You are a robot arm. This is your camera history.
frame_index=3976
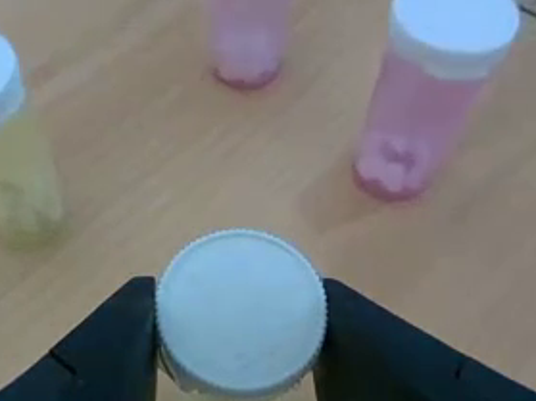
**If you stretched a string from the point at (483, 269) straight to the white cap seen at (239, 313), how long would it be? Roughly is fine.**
102 mm

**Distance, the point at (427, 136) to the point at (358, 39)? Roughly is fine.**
69 mm

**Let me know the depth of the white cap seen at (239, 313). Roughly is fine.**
99 mm

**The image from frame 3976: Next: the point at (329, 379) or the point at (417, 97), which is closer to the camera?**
the point at (329, 379)

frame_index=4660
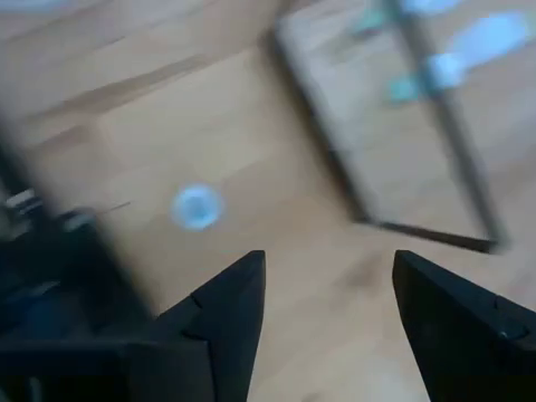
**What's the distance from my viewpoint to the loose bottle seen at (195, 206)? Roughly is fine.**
331 mm

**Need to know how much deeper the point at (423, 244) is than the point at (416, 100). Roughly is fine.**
62 mm

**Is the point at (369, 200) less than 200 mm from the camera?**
no

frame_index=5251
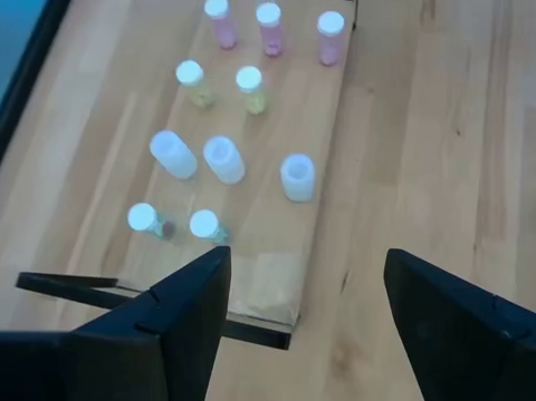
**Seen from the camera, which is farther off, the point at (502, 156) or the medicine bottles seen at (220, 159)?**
the point at (502, 156)

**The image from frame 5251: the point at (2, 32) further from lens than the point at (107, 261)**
yes

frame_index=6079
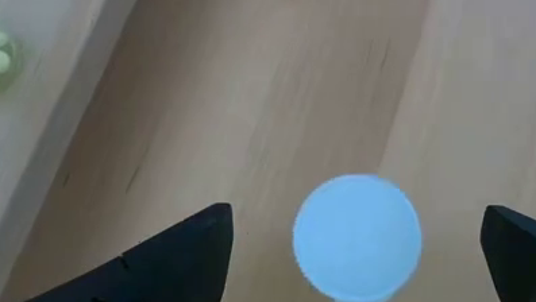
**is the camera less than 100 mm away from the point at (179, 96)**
no

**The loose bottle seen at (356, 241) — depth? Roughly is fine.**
89 mm

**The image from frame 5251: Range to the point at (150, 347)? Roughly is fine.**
55 mm

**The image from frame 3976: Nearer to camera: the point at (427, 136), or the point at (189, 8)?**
the point at (427, 136)

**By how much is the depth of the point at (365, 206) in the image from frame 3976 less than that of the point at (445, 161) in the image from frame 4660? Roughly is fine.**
158 mm

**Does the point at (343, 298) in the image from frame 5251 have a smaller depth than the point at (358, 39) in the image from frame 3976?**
no

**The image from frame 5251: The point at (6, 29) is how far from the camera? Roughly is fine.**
1844 mm

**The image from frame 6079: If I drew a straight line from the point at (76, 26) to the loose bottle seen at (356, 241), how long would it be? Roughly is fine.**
101 mm

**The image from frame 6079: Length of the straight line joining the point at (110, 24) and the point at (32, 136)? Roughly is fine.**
39 mm

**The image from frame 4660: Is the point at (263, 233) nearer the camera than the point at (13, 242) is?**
no

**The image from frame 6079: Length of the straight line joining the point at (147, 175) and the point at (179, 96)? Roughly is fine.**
32 mm

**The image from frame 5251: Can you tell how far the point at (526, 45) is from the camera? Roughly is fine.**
468 mm

